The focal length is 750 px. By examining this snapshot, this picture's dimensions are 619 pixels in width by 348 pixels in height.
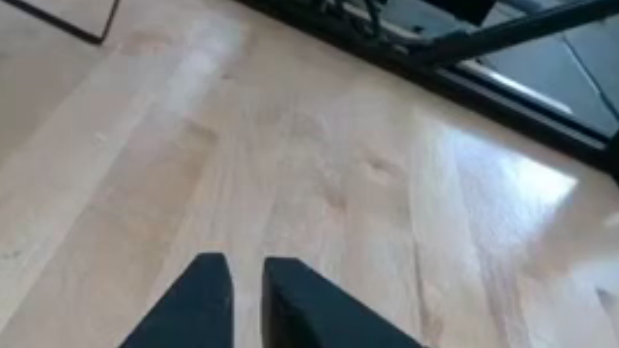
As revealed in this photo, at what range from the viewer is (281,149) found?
0.518m

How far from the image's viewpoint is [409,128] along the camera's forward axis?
65.8 cm

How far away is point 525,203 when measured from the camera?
2.102 ft

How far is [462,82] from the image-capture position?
2.568 ft

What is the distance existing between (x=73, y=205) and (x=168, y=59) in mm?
217

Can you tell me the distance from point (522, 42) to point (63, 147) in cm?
52.2

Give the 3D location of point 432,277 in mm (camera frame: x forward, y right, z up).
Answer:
(473, 70, -61)

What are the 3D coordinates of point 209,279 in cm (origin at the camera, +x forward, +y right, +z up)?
(9.5, -1.3, -1.3)

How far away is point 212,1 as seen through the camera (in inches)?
27.73

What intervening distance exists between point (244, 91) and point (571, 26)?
14.30 inches

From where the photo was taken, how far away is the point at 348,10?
78.4cm

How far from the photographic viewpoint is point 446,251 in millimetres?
507

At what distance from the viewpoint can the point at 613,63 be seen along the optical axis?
83.6 centimetres

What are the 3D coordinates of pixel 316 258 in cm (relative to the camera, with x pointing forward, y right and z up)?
(43.1, 0.2, -4.7)

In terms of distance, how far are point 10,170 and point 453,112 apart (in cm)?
47.9

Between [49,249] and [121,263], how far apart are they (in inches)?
1.38

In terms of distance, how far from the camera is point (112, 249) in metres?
0.355
